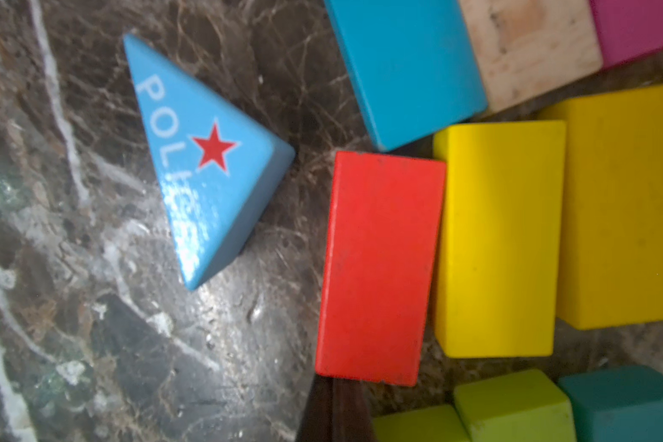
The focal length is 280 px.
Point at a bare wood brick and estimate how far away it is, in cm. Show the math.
Pixel: (527, 32)
Endpoints: (470, 40), (590, 8)
Apparent span = √((590 - 470)² + (40 - 8)²) = 124 px
Physical span ≈ 2.9 cm
Distance from the camera = focal length × physical span / apparent span = 280 × 2.9 / 124 = 6.5 cm
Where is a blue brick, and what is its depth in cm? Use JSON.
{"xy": [400, 49], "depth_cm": 7.2}
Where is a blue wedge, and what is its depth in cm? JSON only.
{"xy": [201, 155], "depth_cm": 6.3}
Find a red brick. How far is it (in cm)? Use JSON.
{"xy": [379, 269], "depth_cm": 7.7}
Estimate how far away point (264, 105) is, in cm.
8.8
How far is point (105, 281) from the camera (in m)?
0.097
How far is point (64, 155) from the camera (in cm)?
9.3
